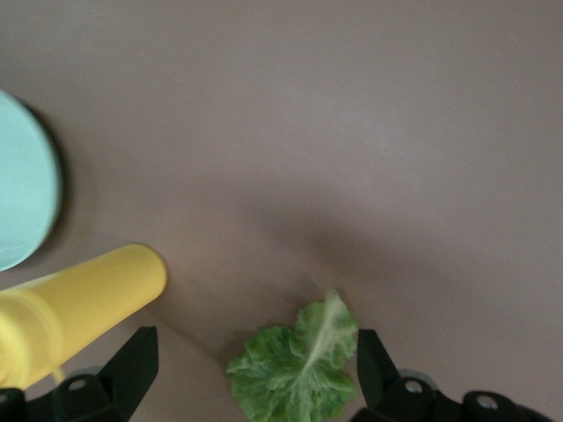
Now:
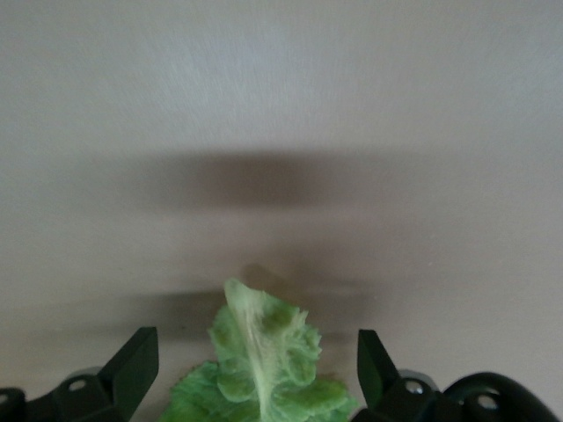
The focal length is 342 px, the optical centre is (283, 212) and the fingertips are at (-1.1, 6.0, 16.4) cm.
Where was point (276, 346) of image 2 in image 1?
[333, 337]
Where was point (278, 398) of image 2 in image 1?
[316, 366]
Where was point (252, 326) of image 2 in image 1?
[330, 320]
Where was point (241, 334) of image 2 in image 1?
[321, 321]
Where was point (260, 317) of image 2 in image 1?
[337, 317]
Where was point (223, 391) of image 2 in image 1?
[290, 345]
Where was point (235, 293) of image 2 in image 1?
[333, 298]
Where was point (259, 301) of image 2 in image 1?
[341, 308]
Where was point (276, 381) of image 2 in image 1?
[321, 356]
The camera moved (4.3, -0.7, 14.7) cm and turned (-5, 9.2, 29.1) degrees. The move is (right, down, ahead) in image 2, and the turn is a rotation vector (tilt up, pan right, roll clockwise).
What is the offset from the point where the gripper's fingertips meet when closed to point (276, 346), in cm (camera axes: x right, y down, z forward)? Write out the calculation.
Same point in image 1: (333, 337)
Lens distortion: small
With the camera's turn undone = (333, 337) rotated by (5, -9.2, -29.1) degrees = (324, 278)
Parallax in y = 278 - 346 = -68 px
Pixels from centre = 278 - 212 = 66 px
Depth = (focal length * move down - pixels from centre * move ahead) / parallax = (342 * (-0.7) - 66 * 14.7) / (-68) = (-239.4 - 970.2) / (-68) = -1209.6 / (-68) = 17.8 cm
Right of the camera = (x - centre x) * depth / focal length = (276 - 283) * 17.8 / 342 = -0.4 cm
Down from the camera = (y - centre y) * depth / focal length = (346 - 212) * 17.8 / 342 = 7.0 cm
Offset = (right, down, depth) - fingertips = (-0.4, 7.0, 17.8) - (-1.1, 6.0, 16.4) = (0.7, 1.0, 1.4) cm
Would closing now pinch that exact spot? maybe
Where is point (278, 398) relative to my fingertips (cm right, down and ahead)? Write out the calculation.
Same point in image 1: (316, 366)
Lens distortion: small
With the camera's turn undone = (316, 366) rotated by (5, -9.2, -29.1) degrees = (323, 310)
Parallax in y = 310 - 398 = -88 px
Pixels from centre = 310 - 212 = 98 px
Depth = (focal length * move down - pixels from centre * move ahead) / parallax = (342 * (-0.7) - 98 * 14.7) / (-88) = (-239.4 - 1440.6) / (-88) = -1680 / (-88) = 19.1 cm
Right of the camera = (x - centre x) * depth / focal length = (278 - 283) * 19.1 / 342 = -0.3 cm
Down from the camera = (y - centre y) * depth / focal length = (398 - 212) * 19.1 / 342 = 10.4 cm
Offset = (right, down, depth) - fingertips = (-0.3, 10.4, 19.1) - (-1.1, 6.0, 16.4) = (0.8, 4.4, 2.7) cm
Would closing now pinch that exact spot? no
